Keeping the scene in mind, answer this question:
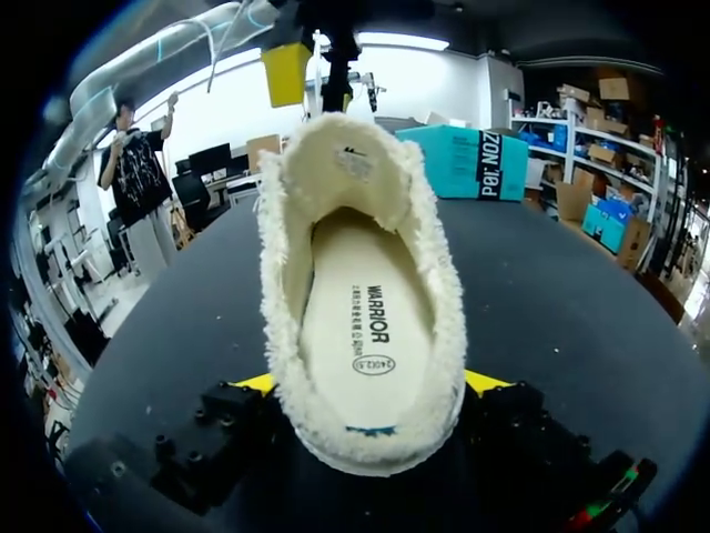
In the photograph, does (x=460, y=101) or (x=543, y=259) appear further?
(x=460, y=101)

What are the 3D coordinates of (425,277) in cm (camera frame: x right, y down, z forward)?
(2.1, -0.3, 8.8)

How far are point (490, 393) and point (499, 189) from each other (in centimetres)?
47.0

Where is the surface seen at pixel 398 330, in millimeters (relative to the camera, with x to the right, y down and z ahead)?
(12, 20, 100)

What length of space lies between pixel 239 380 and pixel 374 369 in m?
0.086

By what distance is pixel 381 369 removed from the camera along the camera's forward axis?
8.4 cm

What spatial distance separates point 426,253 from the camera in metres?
0.089

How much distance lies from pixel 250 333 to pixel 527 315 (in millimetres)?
200

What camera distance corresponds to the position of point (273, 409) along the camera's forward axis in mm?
76

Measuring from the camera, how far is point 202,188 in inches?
71.61

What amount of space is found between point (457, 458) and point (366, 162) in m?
0.149

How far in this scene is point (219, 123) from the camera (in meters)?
2.071

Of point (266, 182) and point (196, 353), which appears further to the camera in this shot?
point (196, 353)

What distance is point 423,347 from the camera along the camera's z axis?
0.297ft

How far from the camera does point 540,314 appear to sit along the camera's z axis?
0.143 metres

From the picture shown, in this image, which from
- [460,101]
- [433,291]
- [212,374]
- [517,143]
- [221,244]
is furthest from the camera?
[460,101]

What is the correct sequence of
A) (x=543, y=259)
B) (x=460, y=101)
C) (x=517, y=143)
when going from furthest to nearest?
(x=460, y=101)
(x=517, y=143)
(x=543, y=259)

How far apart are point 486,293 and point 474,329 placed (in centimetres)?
4.4

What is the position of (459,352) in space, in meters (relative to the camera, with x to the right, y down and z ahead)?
(0.029, 0.022, 0.070)

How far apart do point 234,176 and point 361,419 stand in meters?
3.054

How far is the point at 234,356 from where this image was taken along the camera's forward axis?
12.6 centimetres

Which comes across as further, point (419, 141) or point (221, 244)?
point (419, 141)

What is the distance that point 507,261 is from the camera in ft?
0.688
